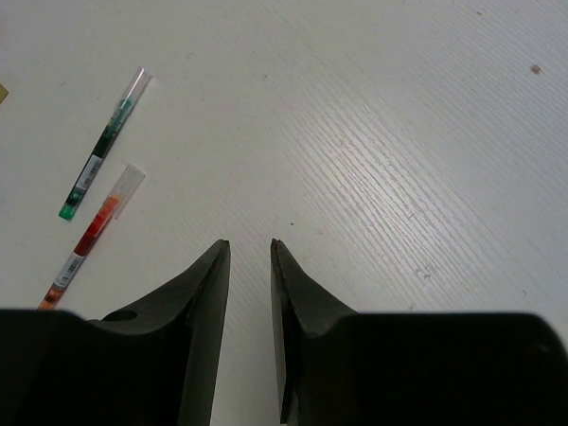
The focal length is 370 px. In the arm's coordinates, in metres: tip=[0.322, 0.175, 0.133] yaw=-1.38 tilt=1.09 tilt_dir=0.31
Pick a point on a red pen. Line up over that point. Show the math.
Red pen: at (131, 178)
Going straight down, the gripper lands at: (292, 262)
Gap right in the image ≈ -0.132 m
Gap up in the image ≈ 0.067 m
Image right, in the arm's axes = (cos(yaw), sin(yaw)) = (cos(-1.38), sin(-1.38)) = (0.190, -0.982)
Image up, in the arm's axes = (-sin(yaw), cos(yaw)) = (0.982, 0.190)
Move = gap right × image right + gap up × image up = -0.132 × (0.190, -0.982) + 0.067 × (0.982, 0.190) = (0.041, 0.142) m
Target = tip + move = (0.322, 0.175) + (0.041, 0.142) = (0.363, 0.317) m
Length of the move = √(0.041² + 0.142²) = 0.148 m
Lined up before the move (within 0.02 m)? 0.148 ≥ 0.02, so no
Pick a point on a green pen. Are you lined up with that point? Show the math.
Green pen: at (125, 107)
Going straight down, the gripper lands at: (292, 262)
Gap right in the image ≈ -0.139 m
Gap up in the image ≈ 0.128 m
Image right, in the arm's axes = (cos(yaw), sin(yaw)) = (cos(-1.38), sin(-1.38)) = (0.190, -0.982)
Image up, in the arm's axes = (-sin(yaw), cos(yaw)) = (0.982, 0.190)
Move = gap right × image right + gap up × image up = -0.139 × (0.190, -0.982) + 0.128 × (0.982, 0.190) = (0.099, 0.161) m
Target = tip + move = (0.322, 0.175) + (0.099, 0.161) = (0.421, 0.336) m
Length of the move = √(0.099² + 0.161²) = 0.189 m
Lined up (within 0.02 m)? 0.189 ≥ 0.02, so no
